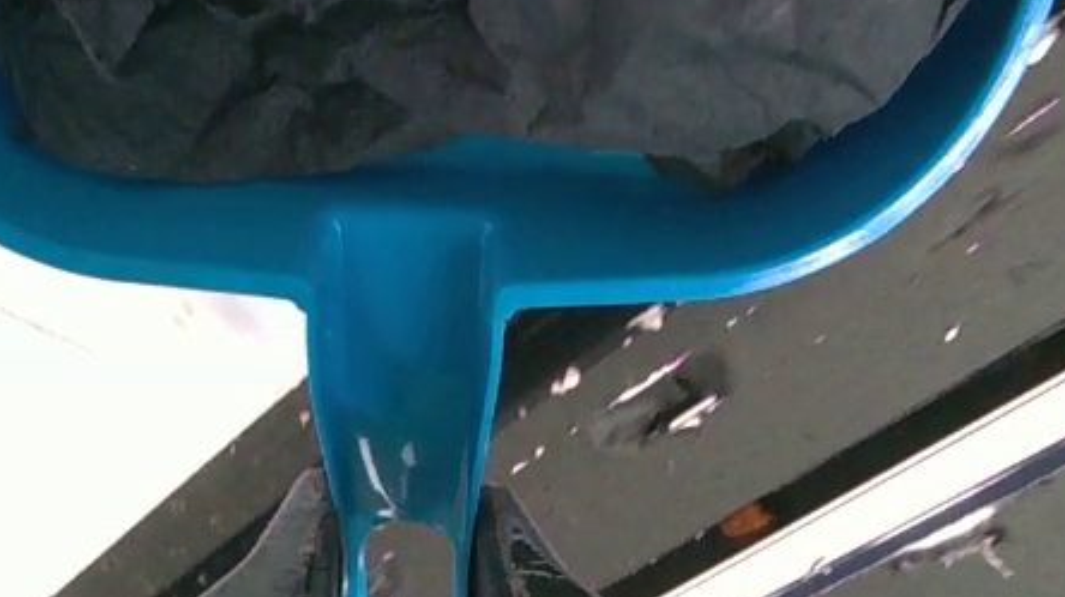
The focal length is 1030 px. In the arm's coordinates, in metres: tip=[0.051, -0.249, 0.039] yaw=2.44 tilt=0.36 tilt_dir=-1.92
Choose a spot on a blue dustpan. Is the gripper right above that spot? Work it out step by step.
Blue dustpan: pixel (423, 245)
Going straight down, the gripper lands at: (421, 510)
Offset right in the picture ~ 0.003 m
Offset up in the picture ~ 0.048 m
Picture right, in the arm's axes = (cos(yaw), sin(yaw)) = (cos(2.44), sin(2.44)) = (-0.764, 0.645)
Picture up, in the arm's axes = (-sin(yaw), cos(yaw)) = (-0.645, -0.764)
Move = offset right * picture right + offset up * picture up = 0.003 * (-0.764, 0.645) + 0.048 * (-0.645, -0.764) = (-0.033, -0.035) m
Goal = tip + move = (0.051, -0.249) + (-0.033, -0.035) = (0.018, -0.284) m
Distance to move = sqrt((-0.033)**2 + (-0.035)**2) = 0.048 m
Lined up (within 0.02 m)? 0.048 >= 0.02, so no
